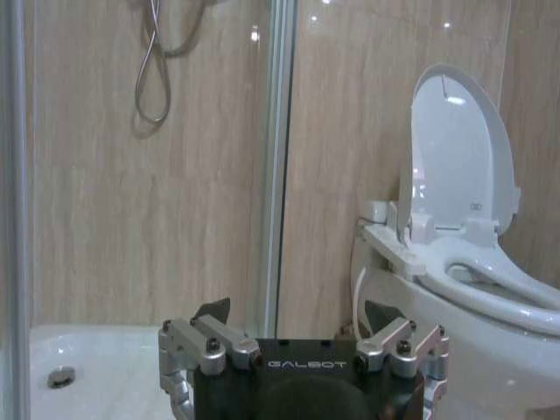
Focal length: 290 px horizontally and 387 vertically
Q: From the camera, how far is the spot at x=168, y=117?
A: I'd estimate 105.4 centimetres.
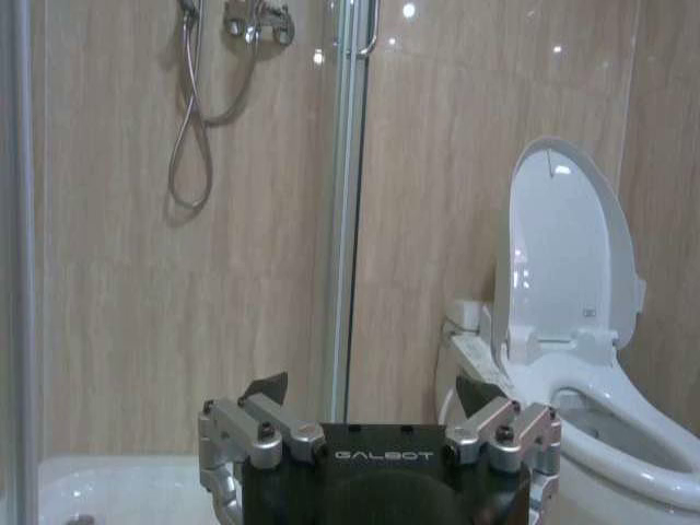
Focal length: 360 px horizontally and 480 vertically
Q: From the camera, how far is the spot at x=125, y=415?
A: I'd estimate 104.1 centimetres.
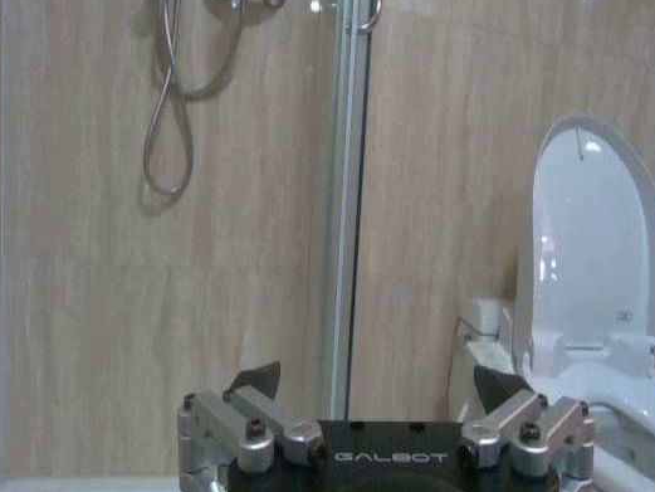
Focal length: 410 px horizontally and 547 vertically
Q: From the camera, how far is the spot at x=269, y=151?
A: I'd estimate 112.5 centimetres.
